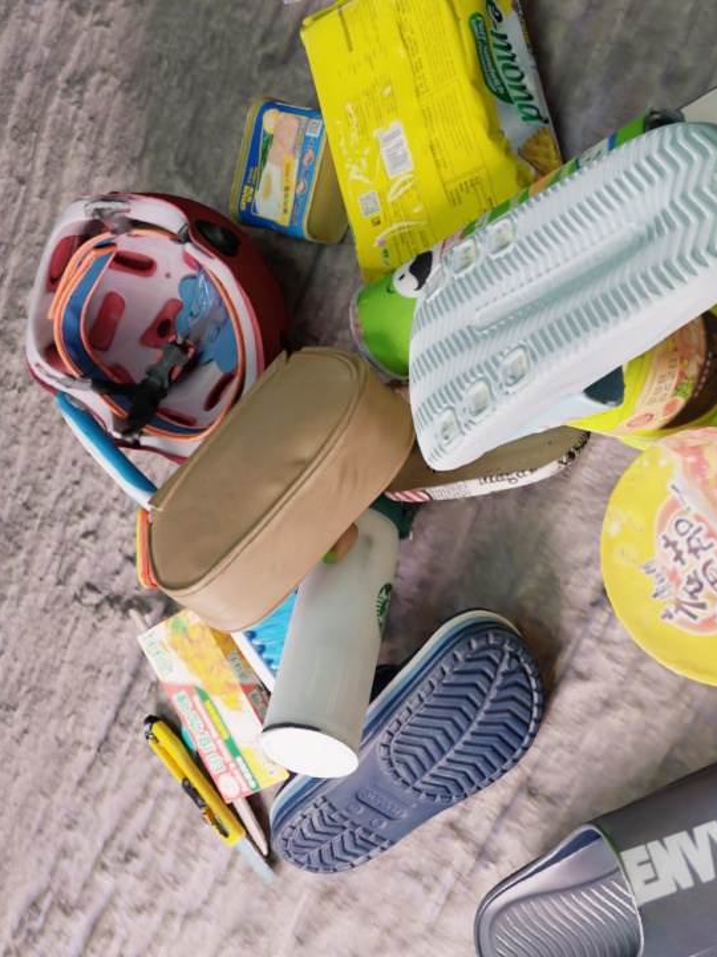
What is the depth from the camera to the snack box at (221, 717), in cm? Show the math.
Opposite edges: (176, 613), (263, 788)
Real size parallel to the image plane ≈ 15.8 cm
Size in pixels = √((263 - 176)² + (788 - 613)²) = 195 px
Focal length ≈ 1220 px
Distance from the camera = focal length · real size / size in pixels = 1220 · 15.8 / 195 = 98.9 cm
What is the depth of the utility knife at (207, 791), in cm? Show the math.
Opposite edges: (146, 716), (270, 881)
Real size parallel to the image plane ≈ 18.0 cm
Size in pixels = √((270 - 146)² + (881 - 716)²) = 206 px
Distance from the camera = focal length · real size / size in pixels = 1220 · 18.0 / 206 = 106.6 cm
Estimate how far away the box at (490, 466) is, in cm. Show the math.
Opposite edges: (395, 478), (580, 453)
Real size parallel to the image plane ≈ 12.7 cm
Size in pixels = √((580 - 395)² + (478 - 453)²) = 187 px
Distance from the camera = focal length · real size / size in pixels = 1220 · 12.7 / 187 = 82.9 cm
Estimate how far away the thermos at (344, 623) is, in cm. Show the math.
Opposite edges: (380, 499), (322, 777)
Real size parallel to the image plane ≈ 19.9 cm
Size in pixels = √((380 - 322)² + (777 - 499)²) = 284 px
Distance from the camera = focal length · real size / size in pixels = 1220 · 19.9 / 284 = 85.5 cm
